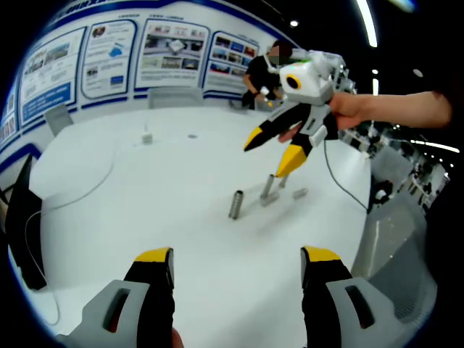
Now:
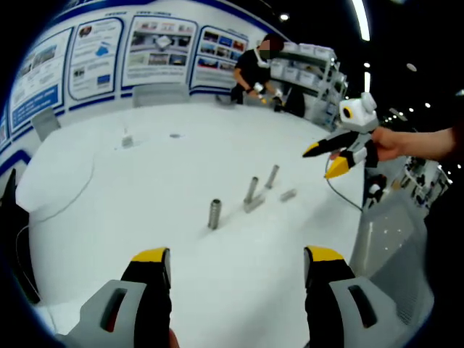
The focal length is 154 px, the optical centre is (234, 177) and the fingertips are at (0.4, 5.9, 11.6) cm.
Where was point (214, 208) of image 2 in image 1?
[237, 198]
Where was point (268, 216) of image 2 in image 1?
[282, 212]
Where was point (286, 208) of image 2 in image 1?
[297, 205]
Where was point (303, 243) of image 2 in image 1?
[305, 242]
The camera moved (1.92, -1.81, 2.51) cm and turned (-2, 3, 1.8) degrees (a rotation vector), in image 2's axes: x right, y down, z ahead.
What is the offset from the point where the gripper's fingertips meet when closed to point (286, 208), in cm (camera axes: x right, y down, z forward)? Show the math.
Same point in image 1: (297, 205)
Lens distortion: small
Without the rotation = (297, 205) rotated by (2, -3, -1.8) degrees = (288, 197)
Shift in y = 197 - 208 = -11 px
Pixels from centre = 197 - 177 = 20 px
Depth = (focal length * move down - pixels from centre * move ahead) / shift = (154 * (-1.81) - 20 * 2.51) / (-11) = (-278.74 - 50.2) / (-11) = -328.94 / (-11) = 29.9 cm
Right of the camera ~ 10.5 cm
Down from the camera ~ 6.3 cm
Offset = (right, down, depth) - fingertips = (10.5, 6.3, 29.9) - (0.4, 5.9, 11.6) = (10.1, 0.4, 18.3) cm
Would the fingertips close on that exact spot? no
